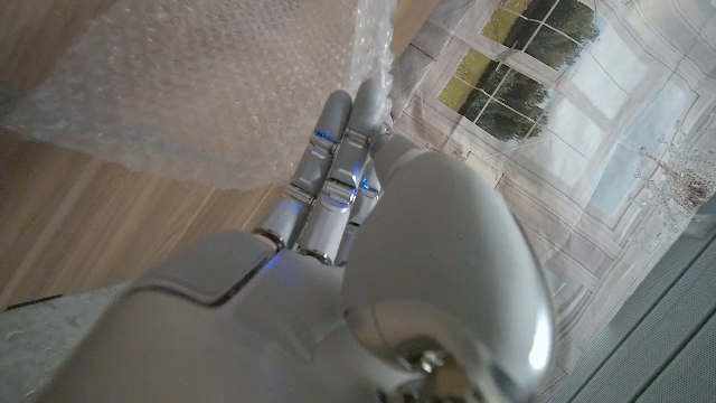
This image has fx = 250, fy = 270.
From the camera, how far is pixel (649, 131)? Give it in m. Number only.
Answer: 0.63
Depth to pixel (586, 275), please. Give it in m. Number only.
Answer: 0.63
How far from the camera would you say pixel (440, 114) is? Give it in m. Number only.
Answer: 0.72
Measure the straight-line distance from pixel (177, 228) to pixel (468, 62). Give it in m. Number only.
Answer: 0.78
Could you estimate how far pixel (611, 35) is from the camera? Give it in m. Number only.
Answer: 0.61
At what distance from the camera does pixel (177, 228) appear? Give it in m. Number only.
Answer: 0.40
